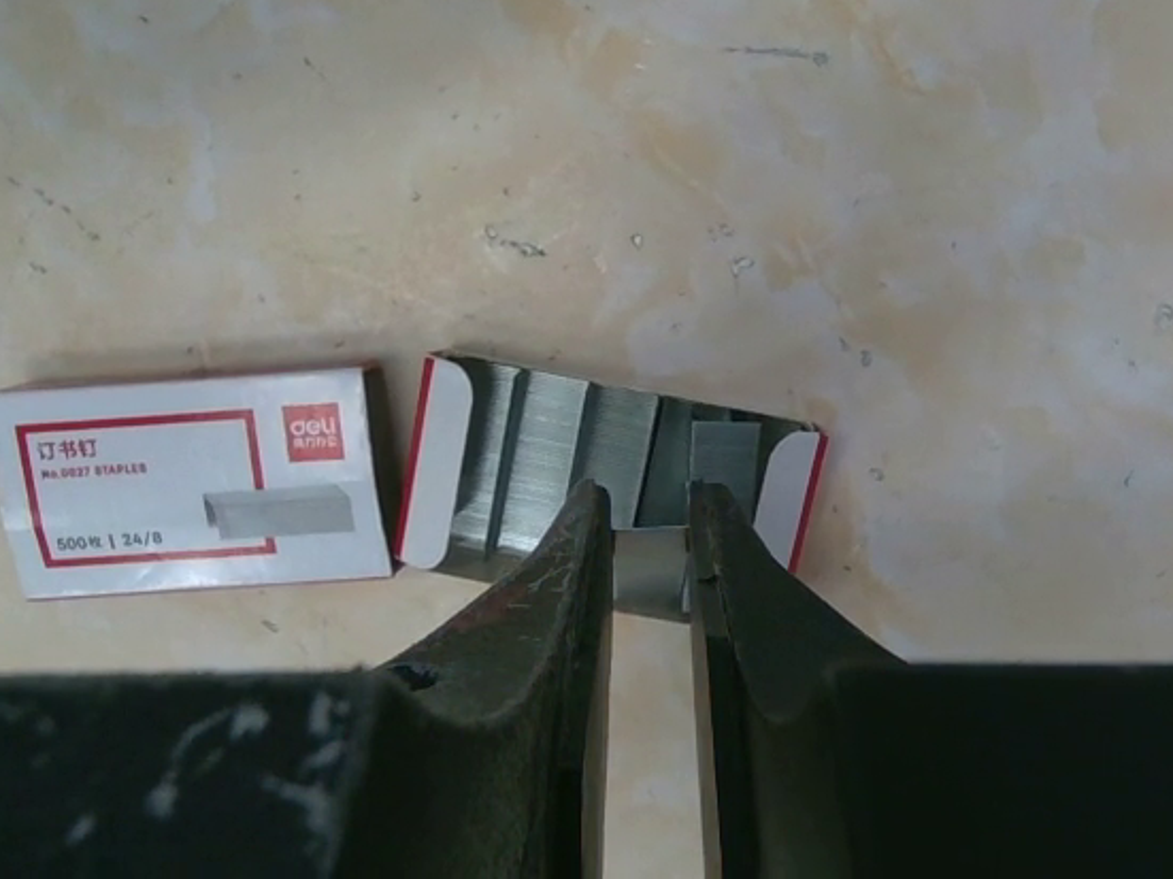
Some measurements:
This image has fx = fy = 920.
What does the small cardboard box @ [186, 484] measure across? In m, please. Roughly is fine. 0.04 metres
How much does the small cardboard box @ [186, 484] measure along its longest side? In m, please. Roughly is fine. 0.07 metres
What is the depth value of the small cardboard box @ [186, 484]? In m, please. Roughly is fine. 0.16 metres
